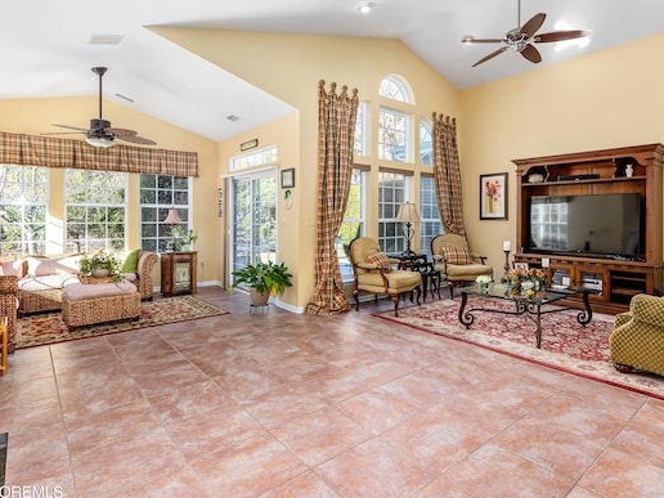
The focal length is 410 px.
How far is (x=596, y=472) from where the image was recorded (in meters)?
1.98

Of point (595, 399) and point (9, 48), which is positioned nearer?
point (595, 399)

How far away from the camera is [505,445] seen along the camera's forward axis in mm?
2231

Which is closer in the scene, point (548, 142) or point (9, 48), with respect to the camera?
point (9, 48)

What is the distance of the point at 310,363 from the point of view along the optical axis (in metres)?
3.55

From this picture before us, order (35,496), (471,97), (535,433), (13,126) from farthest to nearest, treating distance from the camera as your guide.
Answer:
(471,97), (13,126), (535,433), (35,496)

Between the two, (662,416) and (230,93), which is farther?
(230,93)

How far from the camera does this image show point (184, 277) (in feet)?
22.4

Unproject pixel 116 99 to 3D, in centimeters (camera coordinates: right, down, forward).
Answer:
(-342, -238, 654)

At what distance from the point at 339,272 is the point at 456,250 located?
224 centimetres

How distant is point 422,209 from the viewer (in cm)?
715

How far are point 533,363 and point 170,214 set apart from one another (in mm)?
5780

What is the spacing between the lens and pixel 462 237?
7060 mm

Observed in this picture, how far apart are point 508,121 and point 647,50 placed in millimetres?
2006

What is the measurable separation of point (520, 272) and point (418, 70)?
4133 mm

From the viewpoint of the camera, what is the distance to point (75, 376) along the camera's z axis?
3.31m

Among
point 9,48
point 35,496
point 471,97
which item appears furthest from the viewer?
point 471,97

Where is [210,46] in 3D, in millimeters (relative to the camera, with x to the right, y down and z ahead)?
(-1375, -2294, 4617)

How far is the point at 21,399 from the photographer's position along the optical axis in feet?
9.54

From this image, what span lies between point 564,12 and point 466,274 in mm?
3707

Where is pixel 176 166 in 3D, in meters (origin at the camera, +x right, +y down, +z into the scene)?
(-2.69, -1.44, 7.14)

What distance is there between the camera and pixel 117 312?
190 inches

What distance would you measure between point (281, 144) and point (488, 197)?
3787 mm
